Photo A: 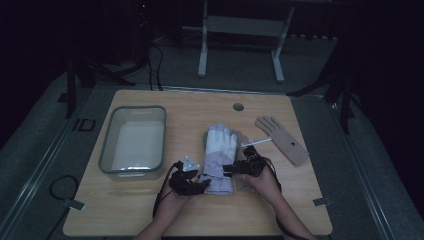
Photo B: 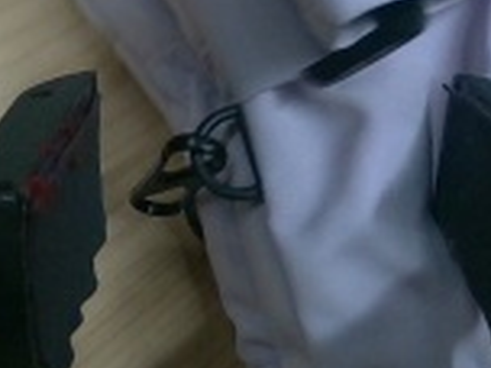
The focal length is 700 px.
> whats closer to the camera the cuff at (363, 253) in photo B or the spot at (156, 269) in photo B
cuff at (363, 253) in photo B
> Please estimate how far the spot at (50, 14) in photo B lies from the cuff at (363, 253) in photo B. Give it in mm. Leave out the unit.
84
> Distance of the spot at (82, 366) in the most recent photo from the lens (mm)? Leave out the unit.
118
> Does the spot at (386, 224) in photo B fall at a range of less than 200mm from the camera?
Yep
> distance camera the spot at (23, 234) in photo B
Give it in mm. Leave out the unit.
71
